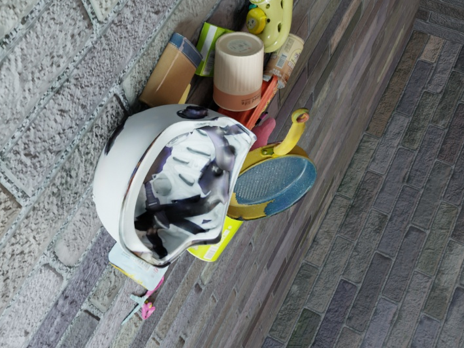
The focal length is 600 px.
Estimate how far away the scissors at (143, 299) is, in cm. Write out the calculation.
Edge pixels: (164, 275), (121, 325)
True size across the view ≈ 12.7 cm
Apparent size = √((164 - 121)² + (325 - 275)²) = 66 px
Depth = focal length · true size / apparent size = 600 · 12.7 / 66 = 115.5 cm
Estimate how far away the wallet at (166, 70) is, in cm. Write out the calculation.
Edge pixels: (185, 37), (150, 107)
True size across the view ≈ 11.7 cm
Apparent size = √((185 - 150)² + (107 - 37)²) = 78 px
Depth = focal length · true size / apparent size = 600 · 11.7 / 78 = 90.0 cm
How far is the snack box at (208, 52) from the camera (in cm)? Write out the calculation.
Edge pixels: (219, 26), (196, 73)
True size across the view ≈ 9.1 cm
Apparent size = √((219 - 196)² + (73 - 26)²) = 52 px
Depth = focal length · true size / apparent size = 600 · 9.1 / 52 = 105.0 cm
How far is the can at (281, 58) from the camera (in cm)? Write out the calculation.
Edge pixels: (302, 38), (277, 88)
True size across the view ≈ 12.2 cm
Apparent size = √((302 - 277)² + (88 - 38)²) = 56 px
Depth = focal length · true size / apparent size = 600 · 12.2 / 56 = 130.7 cm
